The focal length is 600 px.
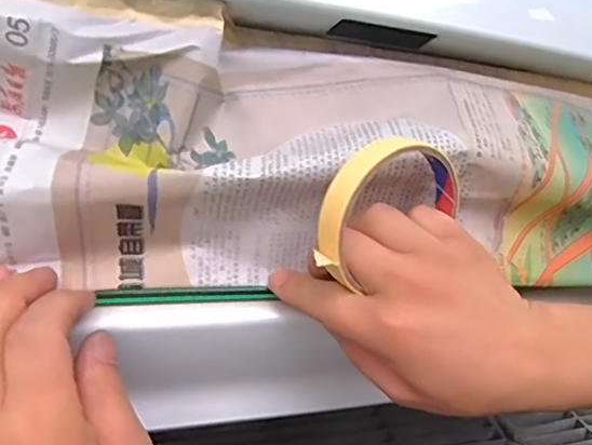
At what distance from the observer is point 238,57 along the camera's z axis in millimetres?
349

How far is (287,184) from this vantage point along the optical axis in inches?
12.58

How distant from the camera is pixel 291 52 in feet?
1.17

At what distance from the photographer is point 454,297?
29.3 cm

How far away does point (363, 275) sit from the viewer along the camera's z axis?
0.985ft

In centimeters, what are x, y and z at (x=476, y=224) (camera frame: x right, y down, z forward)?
(11.3, 0.1, 36.4)

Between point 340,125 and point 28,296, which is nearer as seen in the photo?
point 28,296

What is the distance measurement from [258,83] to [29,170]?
121 millimetres

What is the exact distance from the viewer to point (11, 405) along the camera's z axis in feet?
0.89

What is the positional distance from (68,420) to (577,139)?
0.33m

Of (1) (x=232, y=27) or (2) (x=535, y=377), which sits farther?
(1) (x=232, y=27)

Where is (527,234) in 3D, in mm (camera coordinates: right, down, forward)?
(150, 8, 370)

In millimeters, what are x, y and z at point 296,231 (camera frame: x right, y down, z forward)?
(2, 6, 346)

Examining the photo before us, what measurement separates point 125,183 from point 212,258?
0.06 m

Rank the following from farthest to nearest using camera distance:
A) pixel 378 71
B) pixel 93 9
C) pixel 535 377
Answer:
pixel 378 71
pixel 93 9
pixel 535 377

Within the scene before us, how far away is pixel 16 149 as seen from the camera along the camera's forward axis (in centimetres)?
31.6

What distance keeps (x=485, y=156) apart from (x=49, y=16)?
0.22 m

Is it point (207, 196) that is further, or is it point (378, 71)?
point (378, 71)

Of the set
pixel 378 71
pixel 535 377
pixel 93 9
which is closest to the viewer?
pixel 535 377

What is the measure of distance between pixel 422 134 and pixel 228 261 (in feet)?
0.42

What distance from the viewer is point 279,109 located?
0.35m

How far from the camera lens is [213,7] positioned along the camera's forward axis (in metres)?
0.33

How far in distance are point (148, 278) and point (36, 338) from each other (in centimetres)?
6.9
